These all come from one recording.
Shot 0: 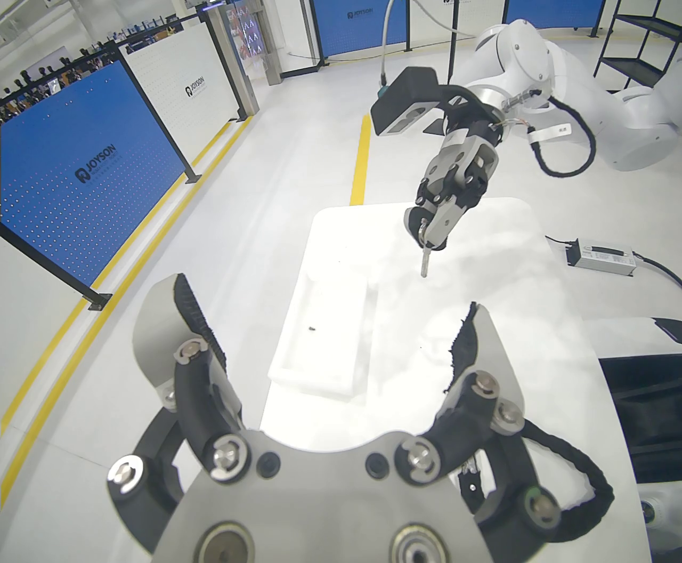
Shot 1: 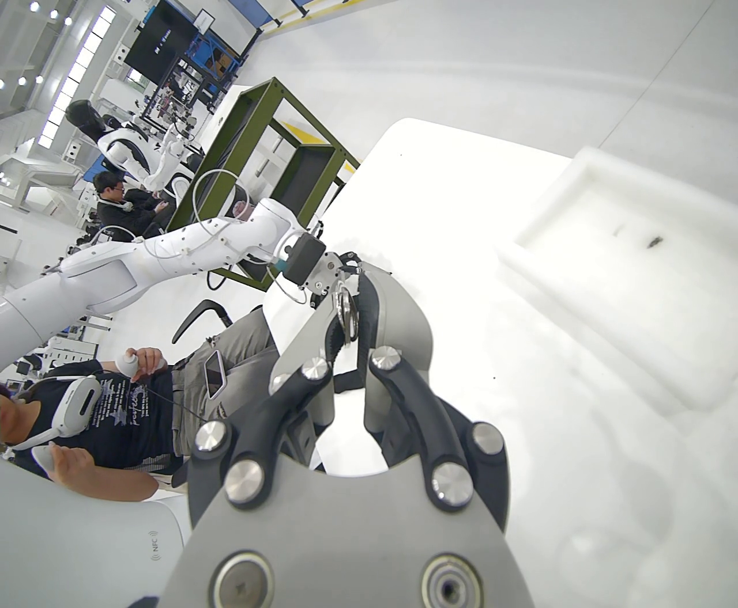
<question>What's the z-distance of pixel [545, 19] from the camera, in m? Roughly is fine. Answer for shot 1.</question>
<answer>1.2m</answer>
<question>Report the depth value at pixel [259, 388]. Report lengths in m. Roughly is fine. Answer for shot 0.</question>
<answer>1.1m</answer>
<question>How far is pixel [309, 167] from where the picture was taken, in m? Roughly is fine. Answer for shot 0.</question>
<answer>2.2m</answer>
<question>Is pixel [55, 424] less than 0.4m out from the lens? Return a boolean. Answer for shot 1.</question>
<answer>False</answer>
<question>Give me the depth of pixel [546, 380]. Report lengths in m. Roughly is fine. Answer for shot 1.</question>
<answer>0.3m</answer>
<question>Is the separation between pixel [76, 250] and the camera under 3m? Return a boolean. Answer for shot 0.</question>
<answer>True</answer>
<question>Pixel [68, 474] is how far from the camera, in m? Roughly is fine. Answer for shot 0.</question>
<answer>1.1m</answer>
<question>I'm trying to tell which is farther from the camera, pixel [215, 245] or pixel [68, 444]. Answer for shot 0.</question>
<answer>Pixel [215, 245]</answer>
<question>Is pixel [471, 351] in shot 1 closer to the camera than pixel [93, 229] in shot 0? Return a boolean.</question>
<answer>True</answer>
